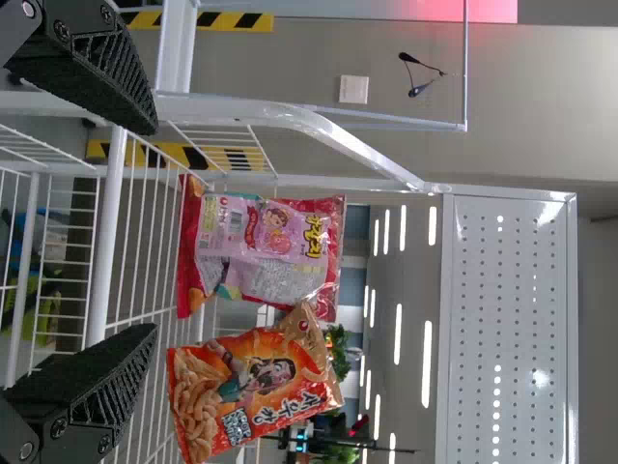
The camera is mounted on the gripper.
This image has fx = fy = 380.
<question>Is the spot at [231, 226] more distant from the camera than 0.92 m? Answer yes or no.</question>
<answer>No</answer>
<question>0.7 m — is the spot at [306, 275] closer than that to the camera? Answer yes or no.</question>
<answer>Yes</answer>
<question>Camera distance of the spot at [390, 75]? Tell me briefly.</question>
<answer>The spot at [390, 75] appears at a camera distance of 1.64 m.</answer>
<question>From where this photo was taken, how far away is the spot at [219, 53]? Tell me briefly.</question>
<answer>The camera is separated from the spot at [219, 53] by 1.72 m.</answer>
